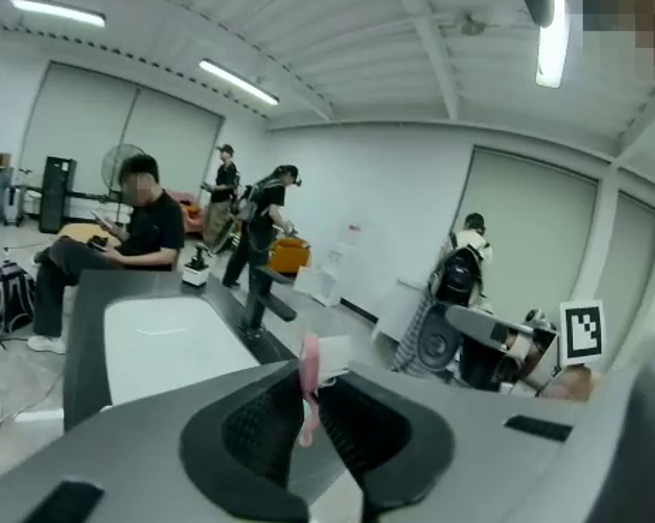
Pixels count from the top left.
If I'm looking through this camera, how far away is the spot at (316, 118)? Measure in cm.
338.1 centimetres
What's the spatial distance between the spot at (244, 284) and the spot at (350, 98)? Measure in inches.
119.0 inches
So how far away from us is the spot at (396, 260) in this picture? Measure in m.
2.714 metres
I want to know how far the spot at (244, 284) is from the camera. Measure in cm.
254.9 centimetres
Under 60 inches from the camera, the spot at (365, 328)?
No
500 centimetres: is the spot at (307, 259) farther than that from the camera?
No
